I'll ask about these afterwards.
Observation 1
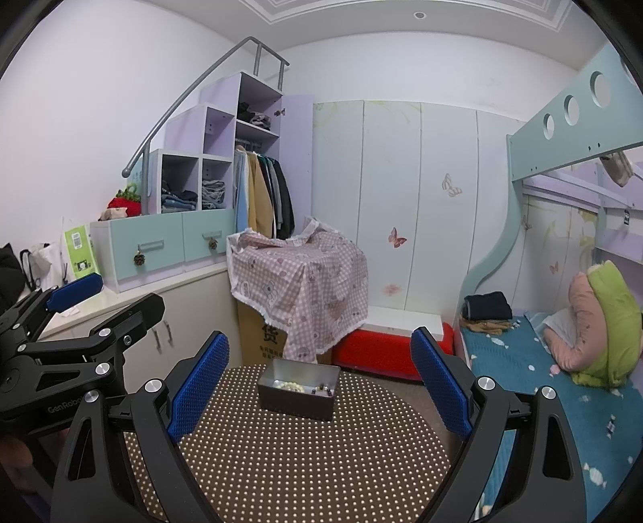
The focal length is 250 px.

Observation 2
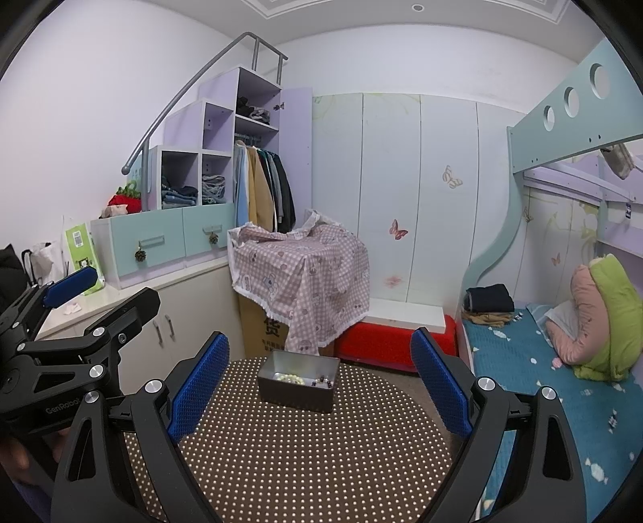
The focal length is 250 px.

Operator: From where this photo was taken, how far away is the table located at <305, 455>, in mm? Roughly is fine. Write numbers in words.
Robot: three hundred thirteen millimetres
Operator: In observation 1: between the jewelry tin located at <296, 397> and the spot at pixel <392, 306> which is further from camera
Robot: the spot at pixel <392, 306>
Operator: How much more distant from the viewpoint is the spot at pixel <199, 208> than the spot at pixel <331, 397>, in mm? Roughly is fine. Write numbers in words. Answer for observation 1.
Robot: seven hundred forty-nine millimetres
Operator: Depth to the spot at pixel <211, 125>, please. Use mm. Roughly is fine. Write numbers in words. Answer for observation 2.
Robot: one thousand two hundred sixty-five millimetres
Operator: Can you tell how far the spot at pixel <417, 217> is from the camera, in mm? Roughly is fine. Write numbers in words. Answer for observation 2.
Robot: one thousand five hundred twenty-eight millimetres
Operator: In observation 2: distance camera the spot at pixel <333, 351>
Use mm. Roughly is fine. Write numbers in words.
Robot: one thousand five hundred ninety-nine millimetres
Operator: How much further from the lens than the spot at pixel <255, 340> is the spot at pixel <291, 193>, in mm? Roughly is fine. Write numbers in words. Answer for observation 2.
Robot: three hundred ninety millimetres
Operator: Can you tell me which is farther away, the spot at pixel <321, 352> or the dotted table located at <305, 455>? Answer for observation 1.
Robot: the spot at pixel <321, 352>
